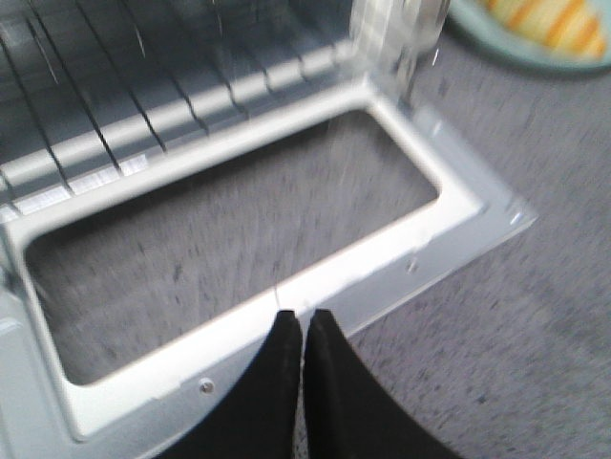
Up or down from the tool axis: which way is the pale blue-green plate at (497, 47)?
up
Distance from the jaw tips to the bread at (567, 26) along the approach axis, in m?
0.330 m
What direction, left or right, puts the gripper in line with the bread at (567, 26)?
right
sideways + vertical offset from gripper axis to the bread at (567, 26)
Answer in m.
right: 0.226 m, then up: 0.077 m
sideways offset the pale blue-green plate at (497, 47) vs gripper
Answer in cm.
right: 17.2 cm
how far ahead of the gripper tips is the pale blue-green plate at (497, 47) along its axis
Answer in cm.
33.8 cm
